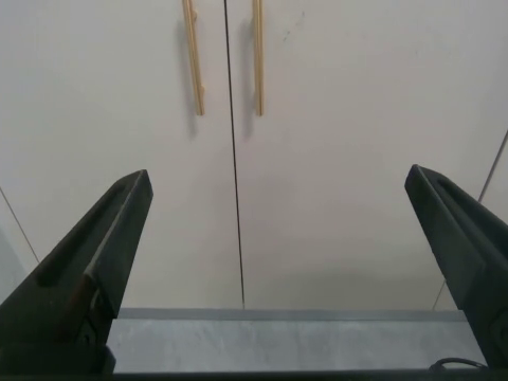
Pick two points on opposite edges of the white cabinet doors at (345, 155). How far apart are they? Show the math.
Physical span ≈ 39.8 cm
Opposite edges: (236, 155), (495, 155)
Apparent span = 495 - 236 = 259 px
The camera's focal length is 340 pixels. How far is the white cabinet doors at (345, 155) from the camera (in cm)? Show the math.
Depth = focal length × physical span / apparent span = 340 × 39.8 / 259 = 52.2 cm
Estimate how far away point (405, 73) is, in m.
0.451
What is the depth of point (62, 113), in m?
0.488
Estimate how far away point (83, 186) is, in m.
0.558
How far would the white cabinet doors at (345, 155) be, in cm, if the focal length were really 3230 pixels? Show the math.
Depth = focal length × physical span / apparent span = 3230 × 39.8 / 259 = 496.3 cm
